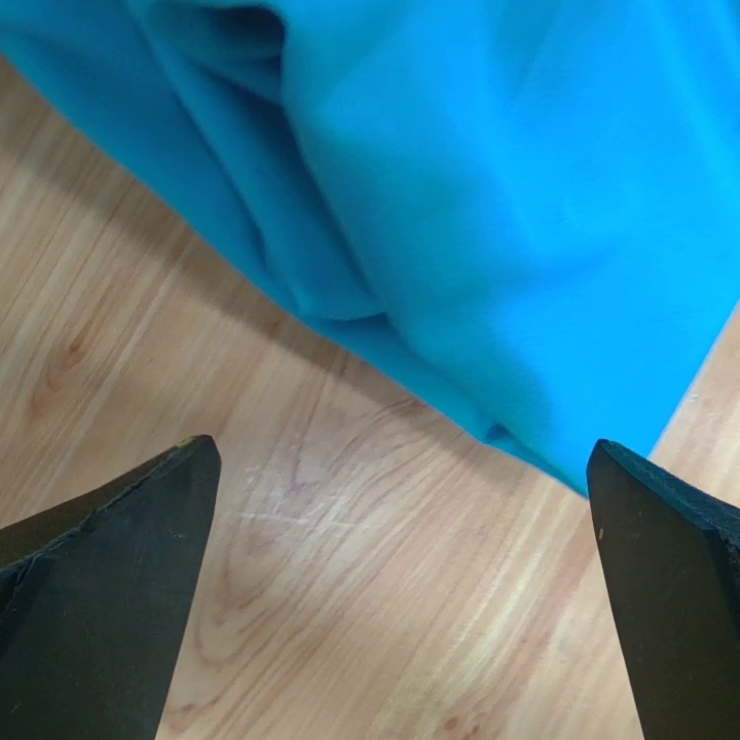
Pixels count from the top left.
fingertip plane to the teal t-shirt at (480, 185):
3.2 centimeters
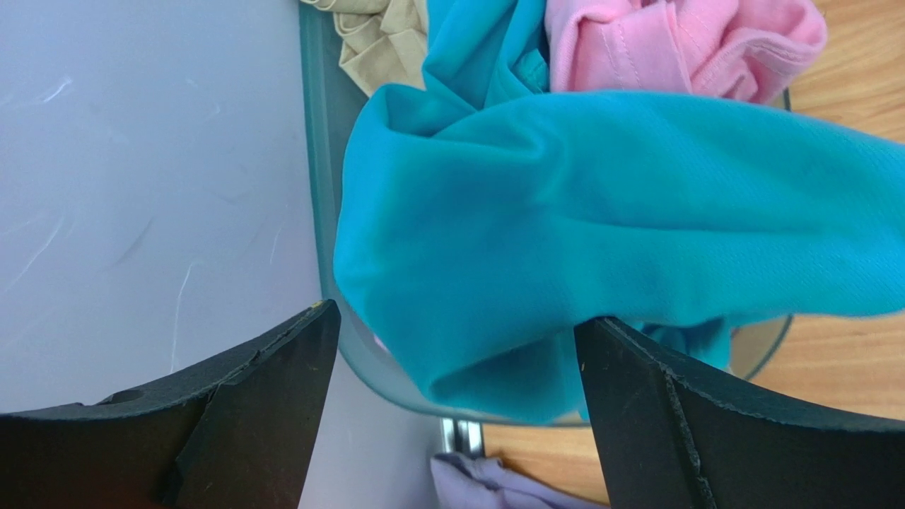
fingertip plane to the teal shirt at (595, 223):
2.3 centimeters
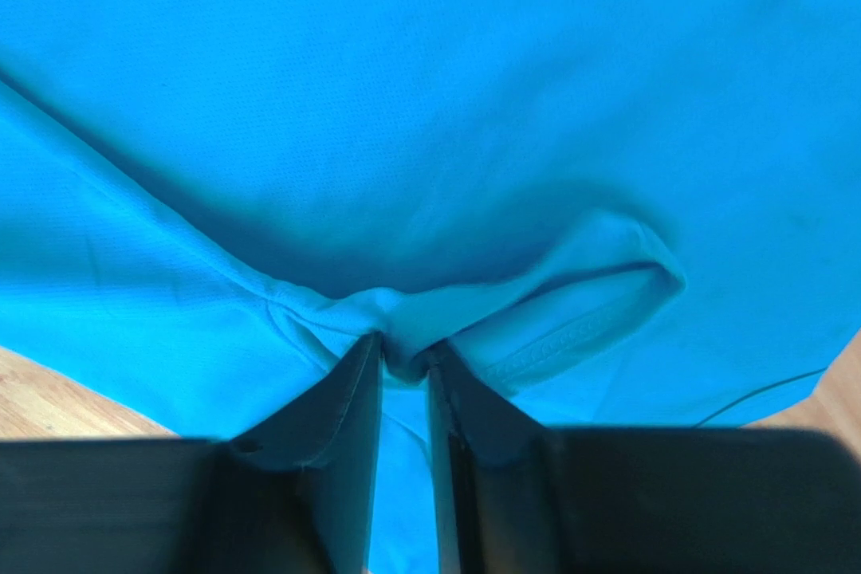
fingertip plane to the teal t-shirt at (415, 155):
7.3 centimeters
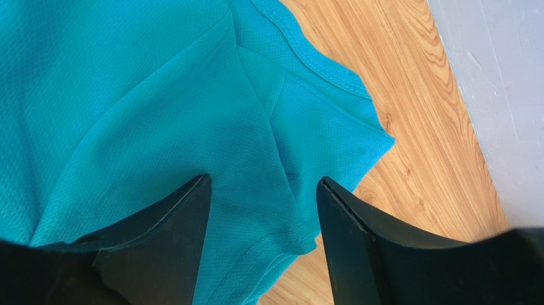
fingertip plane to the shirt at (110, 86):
1.4 centimeters
